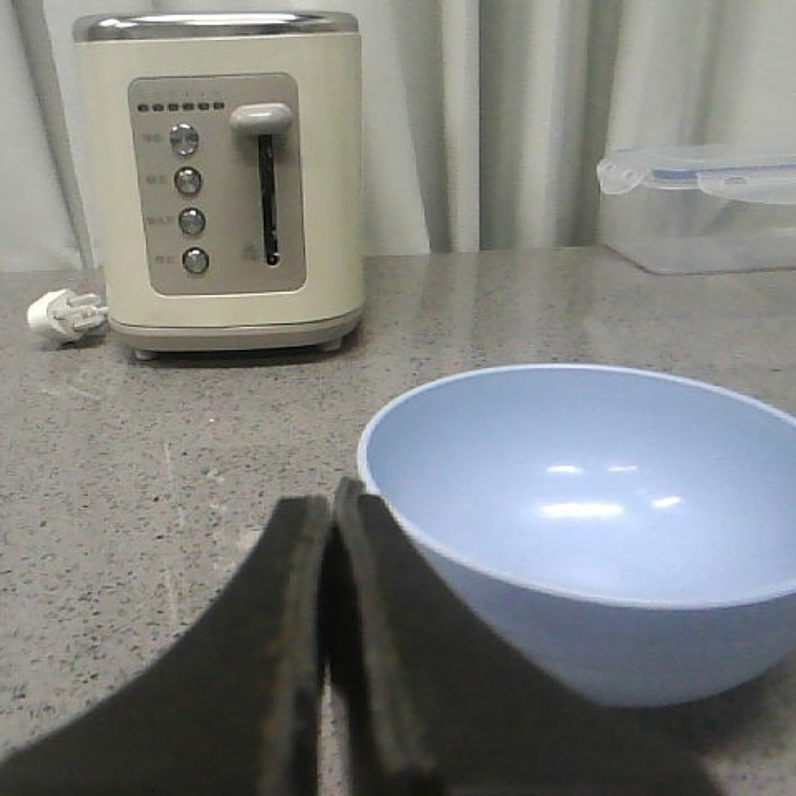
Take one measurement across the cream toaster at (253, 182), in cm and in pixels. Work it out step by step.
True size ≈ 13.9 cm
Edge pixels: (95, 187), (360, 179)
Size in pixels = √((360 − 95)² + (187 − 179)²) = 265 px
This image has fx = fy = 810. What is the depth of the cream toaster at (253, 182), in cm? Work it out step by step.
Distance = focal length × true size / size in pixels = 810 × 13.9 / 265 = 42.5 cm
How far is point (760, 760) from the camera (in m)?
0.200
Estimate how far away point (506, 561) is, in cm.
27.4
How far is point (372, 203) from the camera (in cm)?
68.8
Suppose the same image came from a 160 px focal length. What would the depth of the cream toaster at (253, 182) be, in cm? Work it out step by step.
Distance = focal length × true size / size in pixels = 160 × 13.9 / 265 = 8.4 cm
